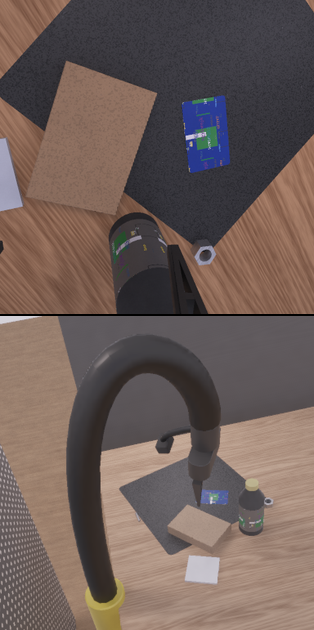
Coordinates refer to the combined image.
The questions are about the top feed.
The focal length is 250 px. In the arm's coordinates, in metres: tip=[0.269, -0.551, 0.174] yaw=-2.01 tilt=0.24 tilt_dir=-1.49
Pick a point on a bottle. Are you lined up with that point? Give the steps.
Bottle: at (139, 268)
Where the gripper would land: (88, 164)
Offset right in the image ≈ 0.042 m
Offset up in the image ≈ -0.073 m
Image right, in the arm's axes = (cos(yaw), sin(yaw)) = (cos(-2.01), sin(-2.01)) = (-0.425, -0.905)
Image up, in the arm's axes = (-sin(yaw), cos(yaw)) = (0.905, -0.425)
Move = offset right × image right + offset up × image up = 0.042 × (-0.425, -0.905) + (-0.073) × (0.905, -0.425) = (-0.084, -0.007) m
Goal = tip + move = (0.269, -0.551) + (-0.084, -0.007) = (0.185, -0.558) m
Length of the move = √((-0.084)² + (-0.007)²) = 0.084 m
Lined up (within 0.02 m)? 0.084 ≥ 0.02, so no
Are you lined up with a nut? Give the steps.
Nut: at (204, 255)
Where the gripper would land: (88, 164)
Offset right in the image ≈ 0.145 m
Offset up in the image ≈ -0.136 m
Image right, in the arm's axes = (cos(yaw), sin(yaw)) = (cos(-2.01), sin(-2.01)) = (-0.425, -0.905)
Image up, in the arm's axes = (-sin(yaw), cos(yaw)) = (0.905, -0.425)
Move = offset right × image right + offset up × image up = 0.145 × (-0.425, -0.905) + (-0.136) × (0.905, -0.425) = (-0.185, -0.073) m
Goal = tip + move = (0.269, -0.551) + (-0.185, -0.073) = (0.084, -0.624) m
Length of the move = √((-0.185)² + (-0.073)²) = 0.199 m
Lined up (within 0.02 m)? 0.199 ≥ 0.02, so no
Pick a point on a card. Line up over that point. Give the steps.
Card: at (206, 133)
Where the gripper would land: (88, 164)
Offset right in the image ≈ 0.136 m
Offset up in the image ≈ 0.023 m
Image right, in the arm's axes = (cos(yaw), sin(yaw)) = (cos(-2.01), sin(-2.01)) = (-0.425, -0.905)
Image up, in the arm's axes = (-sin(yaw), cos(yaw)) = (0.905, -0.425)
Move = offset right × image right + offset up × image up = 0.136 × (-0.425, -0.905) + 0.023 × (0.905, -0.425) = (-0.037, -0.133) m
Goal = tip + move = (0.269, -0.551) + (-0.037, -0.133) = (0.232, -0.684) m
Length of the move = √((-0.037)² + (-0.133)²) = 0.138 m
Already lined up (within 0.02 m)? 0.138 ≥ 0.02, so no
